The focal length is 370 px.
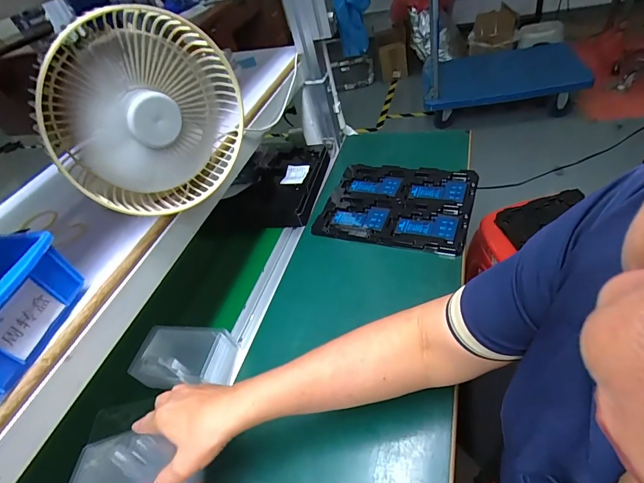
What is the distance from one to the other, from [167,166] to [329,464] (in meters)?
0.39

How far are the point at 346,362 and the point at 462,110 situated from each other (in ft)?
5.83

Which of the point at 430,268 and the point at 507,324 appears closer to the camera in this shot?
the point at 507,324

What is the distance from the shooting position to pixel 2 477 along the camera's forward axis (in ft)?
1.00

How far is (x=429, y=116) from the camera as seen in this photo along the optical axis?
2.06 meters

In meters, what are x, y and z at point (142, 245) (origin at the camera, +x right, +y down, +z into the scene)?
(-0.199, 0.004, 0.417)

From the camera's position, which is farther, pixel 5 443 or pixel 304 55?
pixel 304 55

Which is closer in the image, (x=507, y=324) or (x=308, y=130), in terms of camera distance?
(x=507, y=324)

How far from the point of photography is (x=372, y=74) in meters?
2.37

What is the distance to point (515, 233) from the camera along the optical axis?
3.002 ft

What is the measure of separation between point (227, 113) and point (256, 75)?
0.38m

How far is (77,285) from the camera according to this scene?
0.36m

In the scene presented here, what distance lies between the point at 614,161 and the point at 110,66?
3.539 feet

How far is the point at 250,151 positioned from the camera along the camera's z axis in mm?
595

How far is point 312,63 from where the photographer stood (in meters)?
0.74

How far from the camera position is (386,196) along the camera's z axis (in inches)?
27.53

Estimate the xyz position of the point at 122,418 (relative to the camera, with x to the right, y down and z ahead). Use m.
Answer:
(-0.274, 0.244, 0.521)

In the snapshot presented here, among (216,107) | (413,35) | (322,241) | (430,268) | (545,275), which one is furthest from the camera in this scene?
(413,35)

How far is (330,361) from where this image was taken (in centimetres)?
37.8

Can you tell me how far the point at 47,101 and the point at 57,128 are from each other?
0.078 feet

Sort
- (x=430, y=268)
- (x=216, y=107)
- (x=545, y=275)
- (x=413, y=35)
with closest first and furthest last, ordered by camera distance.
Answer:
(x=545, y=275) < (x=216, y=107) < (x=430, y=268) < (x=413, y=35)

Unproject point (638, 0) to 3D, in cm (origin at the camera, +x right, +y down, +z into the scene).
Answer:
(147.0, -111.5, 161.6)

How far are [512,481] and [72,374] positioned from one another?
396 millimetres
